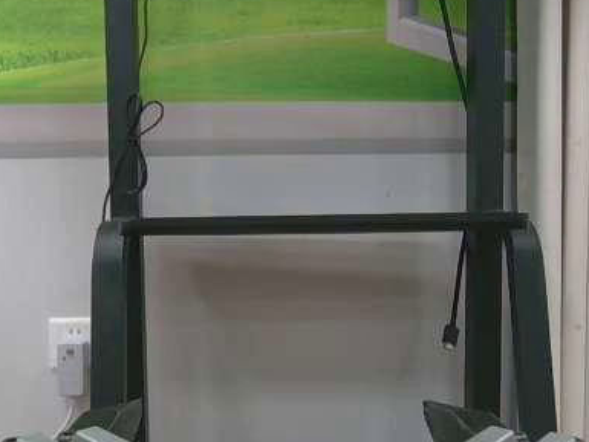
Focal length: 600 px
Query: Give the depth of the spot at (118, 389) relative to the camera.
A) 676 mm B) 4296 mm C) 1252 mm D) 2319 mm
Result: A)
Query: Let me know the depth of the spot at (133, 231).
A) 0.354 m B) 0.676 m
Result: B)
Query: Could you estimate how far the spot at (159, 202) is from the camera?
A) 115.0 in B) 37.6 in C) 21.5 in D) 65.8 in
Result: B)
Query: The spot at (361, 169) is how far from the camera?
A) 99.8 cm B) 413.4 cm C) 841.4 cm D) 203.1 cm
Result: A)
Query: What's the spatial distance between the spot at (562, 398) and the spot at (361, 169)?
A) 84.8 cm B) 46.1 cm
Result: B)
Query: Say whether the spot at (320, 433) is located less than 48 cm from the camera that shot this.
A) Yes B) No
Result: B)
